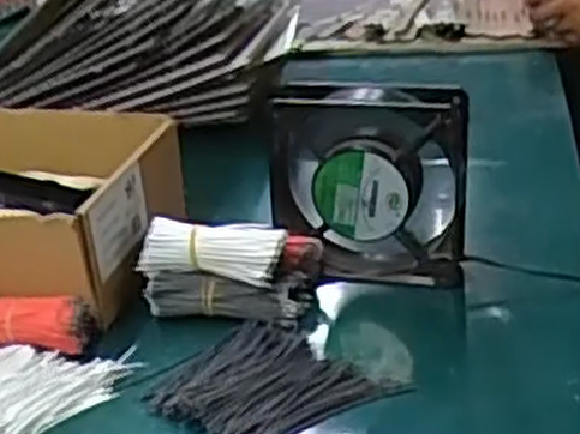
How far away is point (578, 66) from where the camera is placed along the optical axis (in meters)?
1.10

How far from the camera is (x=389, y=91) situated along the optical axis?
1.984 feet

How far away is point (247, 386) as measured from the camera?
512 mm

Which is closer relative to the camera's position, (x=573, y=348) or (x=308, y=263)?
(x=573, y=348)

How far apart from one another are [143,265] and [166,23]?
0.34 meters

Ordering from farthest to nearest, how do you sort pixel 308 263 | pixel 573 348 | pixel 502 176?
pixel 502 176 > pixel 308 263 > pixel 573 348

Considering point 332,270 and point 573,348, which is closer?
point 573,348

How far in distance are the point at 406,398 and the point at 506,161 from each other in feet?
1.14

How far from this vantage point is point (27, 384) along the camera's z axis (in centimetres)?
53.4

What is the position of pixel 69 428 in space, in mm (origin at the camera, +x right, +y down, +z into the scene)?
(-121, 116, 511)

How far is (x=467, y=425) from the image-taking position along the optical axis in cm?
48.7

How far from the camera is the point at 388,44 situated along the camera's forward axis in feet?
3.86

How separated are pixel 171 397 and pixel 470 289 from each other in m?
0.20

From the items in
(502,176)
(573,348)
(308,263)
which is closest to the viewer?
(573,348)

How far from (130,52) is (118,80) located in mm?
33

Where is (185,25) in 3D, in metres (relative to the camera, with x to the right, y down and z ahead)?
(-0.096, -0.174, 0.881)

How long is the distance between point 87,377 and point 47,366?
0.093 feet

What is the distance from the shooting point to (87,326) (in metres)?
0.57

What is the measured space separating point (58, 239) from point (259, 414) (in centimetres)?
17.3

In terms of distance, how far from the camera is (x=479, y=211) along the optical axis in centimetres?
68.9

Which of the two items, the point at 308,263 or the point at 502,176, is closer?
the point at 308,263

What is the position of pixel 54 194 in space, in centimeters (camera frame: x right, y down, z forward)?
(-16.5, -1.5, 66.3)

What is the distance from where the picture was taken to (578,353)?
0.53 metres
